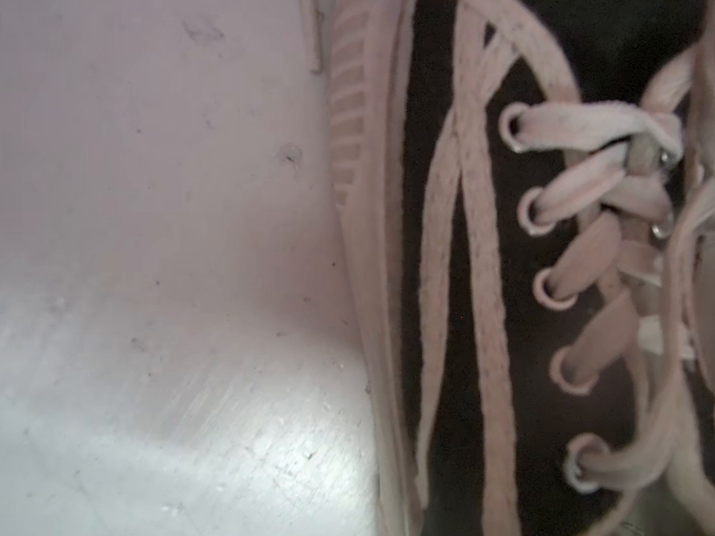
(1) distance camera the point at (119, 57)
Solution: 100 millimeters.
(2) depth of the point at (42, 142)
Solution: 100 millimeters.
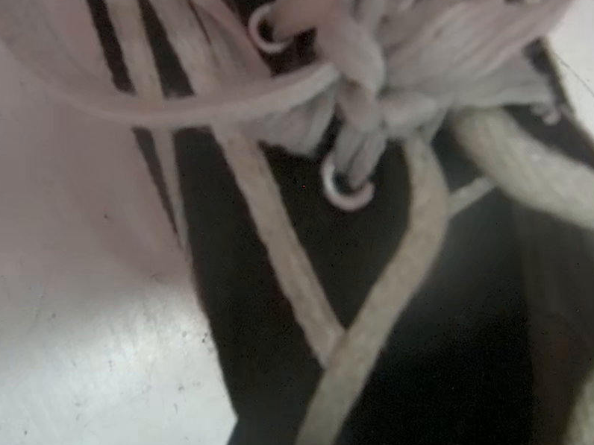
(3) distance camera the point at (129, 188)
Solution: 132 millimeters.
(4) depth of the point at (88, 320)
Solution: 139 millimeters.
